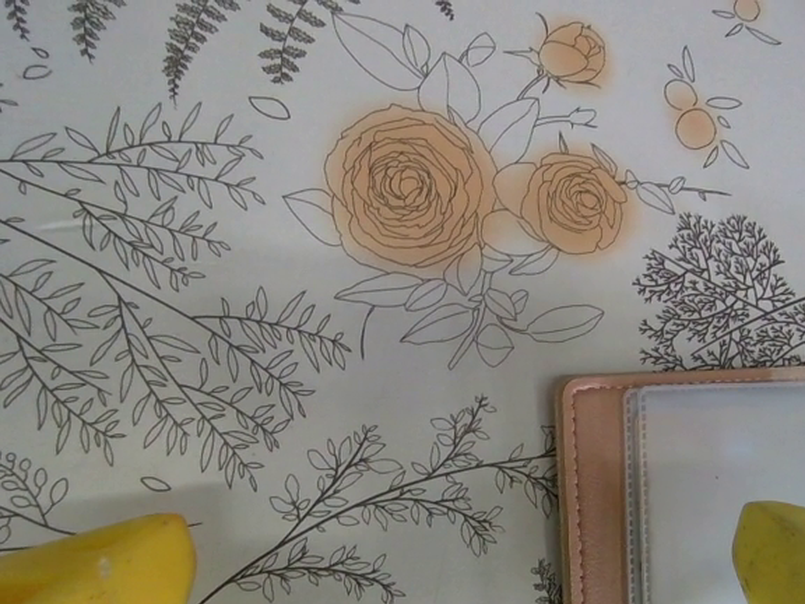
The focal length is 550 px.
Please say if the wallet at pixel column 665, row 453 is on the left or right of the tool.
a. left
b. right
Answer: b
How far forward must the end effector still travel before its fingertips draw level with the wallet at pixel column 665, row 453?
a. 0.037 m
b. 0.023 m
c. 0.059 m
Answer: a
